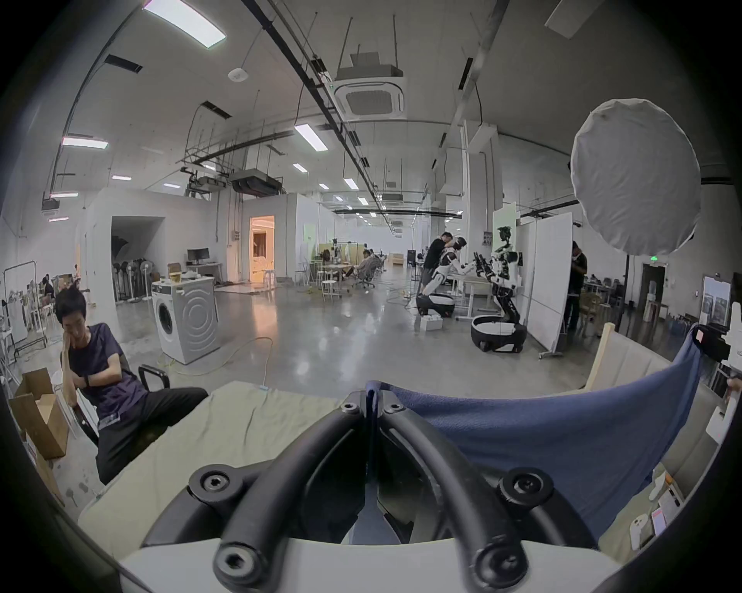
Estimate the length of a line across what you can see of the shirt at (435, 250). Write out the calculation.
Real size ~ 61.5 cm
Edges: (428, 269), (440, 238)
Size in pixels = sqrt((440 - 428)**2 + (269 - 238)**2) = 33 px
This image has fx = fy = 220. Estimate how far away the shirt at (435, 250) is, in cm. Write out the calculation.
Depth = focal length * real size / size in pixels = 220 * 61.5 / 33 = 410.0 cm
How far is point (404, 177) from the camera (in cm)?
713.8
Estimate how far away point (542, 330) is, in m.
2.435
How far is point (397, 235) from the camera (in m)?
7.007
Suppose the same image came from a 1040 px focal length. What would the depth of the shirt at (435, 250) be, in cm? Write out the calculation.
Depth = focal length * real size / size in pixels = 1040 * 61.5 / 33 = 1938.2 cm
